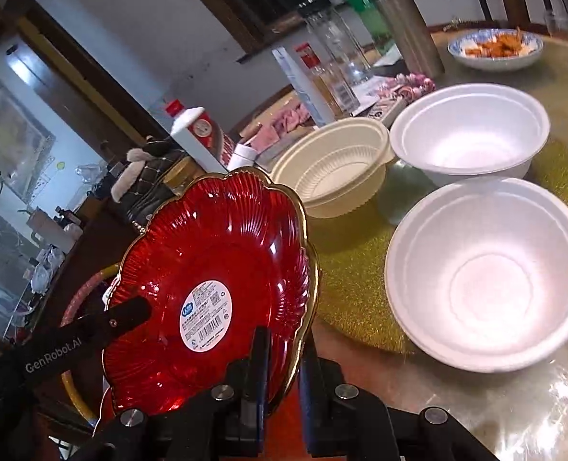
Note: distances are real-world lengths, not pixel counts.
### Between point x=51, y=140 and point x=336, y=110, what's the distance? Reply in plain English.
Roughly 1.605 m in a straight line.

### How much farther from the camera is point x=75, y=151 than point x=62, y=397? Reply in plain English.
Point x=75, y=151 is 0.536 m farther back.

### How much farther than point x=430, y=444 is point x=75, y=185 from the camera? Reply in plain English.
Around 1.224 m, I think.

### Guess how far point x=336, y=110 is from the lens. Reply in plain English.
Estimated at 0.452 m.

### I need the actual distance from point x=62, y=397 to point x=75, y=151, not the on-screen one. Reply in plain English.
Straight line: 1.283 m.

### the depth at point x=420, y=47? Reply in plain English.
Maybe 0.378 m.

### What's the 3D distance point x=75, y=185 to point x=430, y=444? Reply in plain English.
That's roughly 1.702 m.

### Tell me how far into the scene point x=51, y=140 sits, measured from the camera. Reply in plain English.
1.209 m or so.

